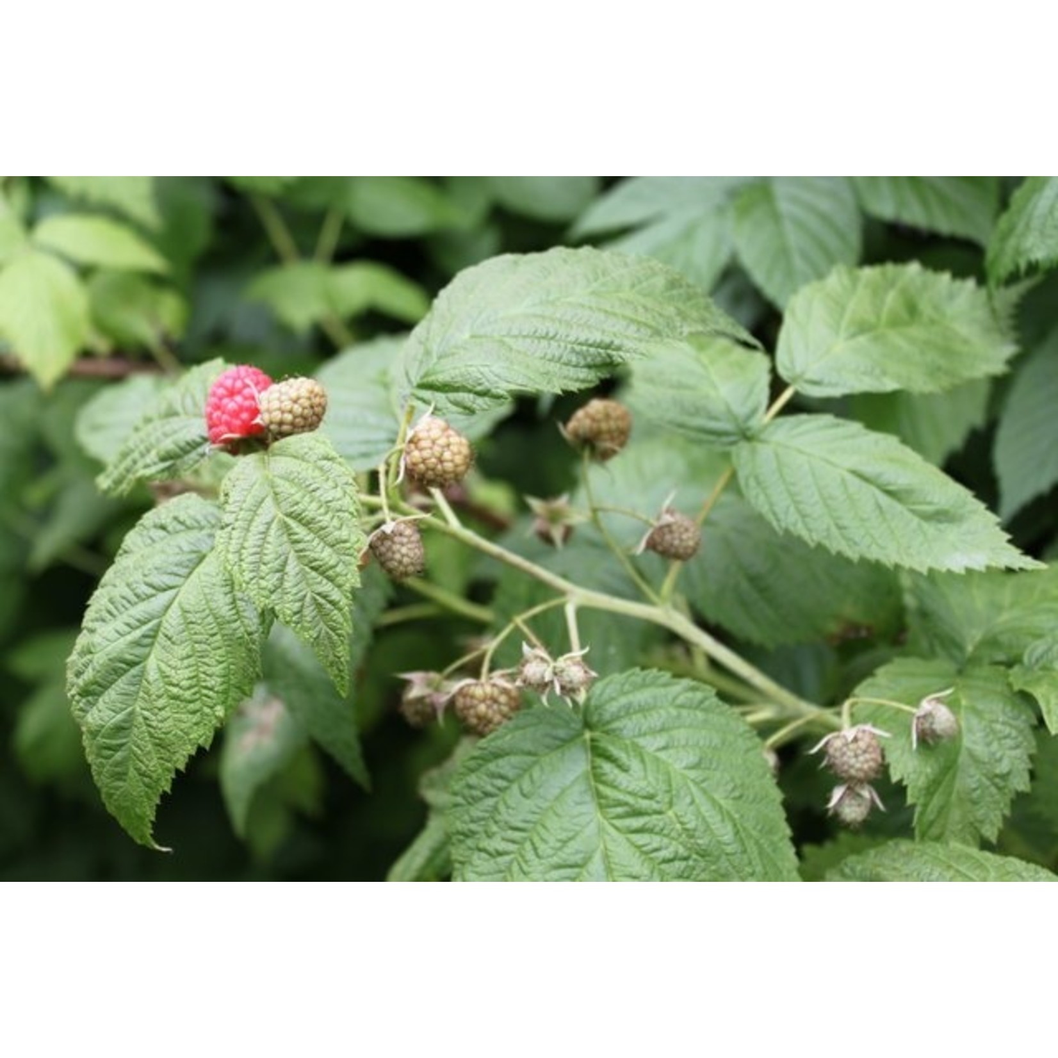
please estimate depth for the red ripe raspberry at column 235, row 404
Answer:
About 0.486 m.
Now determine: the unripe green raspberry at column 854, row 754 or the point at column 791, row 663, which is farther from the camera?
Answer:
The point at column 791, row 663.
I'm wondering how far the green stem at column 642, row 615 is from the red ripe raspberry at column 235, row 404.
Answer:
About 0.118 m.
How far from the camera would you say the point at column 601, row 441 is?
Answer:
About 0.551 m.
